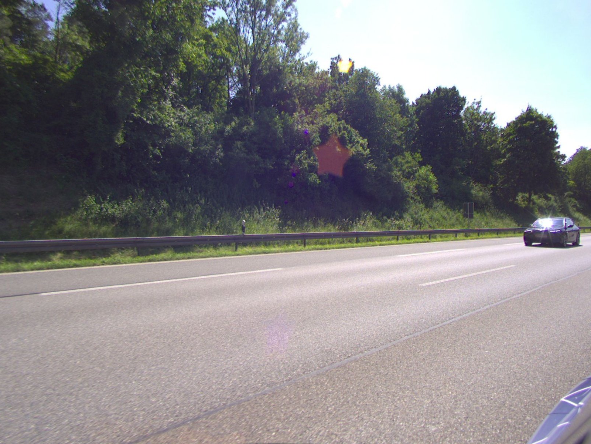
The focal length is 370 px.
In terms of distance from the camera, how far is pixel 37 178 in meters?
15.8

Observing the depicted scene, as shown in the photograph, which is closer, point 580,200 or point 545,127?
point 545,127

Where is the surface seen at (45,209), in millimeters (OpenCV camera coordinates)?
(-10081, -459, 14294)

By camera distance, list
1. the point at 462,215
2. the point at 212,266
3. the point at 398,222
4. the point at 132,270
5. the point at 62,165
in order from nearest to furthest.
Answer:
the point at 132,270, the point at 212,266, the point at 62,165, the point at 398,222, the point at 462,215

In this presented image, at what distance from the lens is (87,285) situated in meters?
7.68

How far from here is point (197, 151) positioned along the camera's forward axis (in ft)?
65.4

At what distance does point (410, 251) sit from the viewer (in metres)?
16.5

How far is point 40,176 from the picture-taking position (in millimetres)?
16010

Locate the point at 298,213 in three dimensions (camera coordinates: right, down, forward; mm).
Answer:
(182, -529, 23255)

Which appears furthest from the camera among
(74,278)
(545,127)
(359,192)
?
(545,127)

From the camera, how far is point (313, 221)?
24202mm

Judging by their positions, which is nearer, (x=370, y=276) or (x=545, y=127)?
(x=370, y=276)

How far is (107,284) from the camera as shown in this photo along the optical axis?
7.78 metres

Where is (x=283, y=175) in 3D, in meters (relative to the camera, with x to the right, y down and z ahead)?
(-0.83, -2.93, 24.26)

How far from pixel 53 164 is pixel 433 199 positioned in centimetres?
3297

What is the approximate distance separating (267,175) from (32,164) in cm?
1352

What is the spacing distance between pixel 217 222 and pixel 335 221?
987cm

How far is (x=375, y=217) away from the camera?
28078 millimetres

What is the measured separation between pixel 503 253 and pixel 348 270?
31.2 feet

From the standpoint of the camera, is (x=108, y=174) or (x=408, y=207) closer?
(x=108, y=174)

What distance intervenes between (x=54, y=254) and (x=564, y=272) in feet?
53.0

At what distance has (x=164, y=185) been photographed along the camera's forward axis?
63.6 ft

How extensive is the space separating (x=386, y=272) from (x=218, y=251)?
22.4 feet
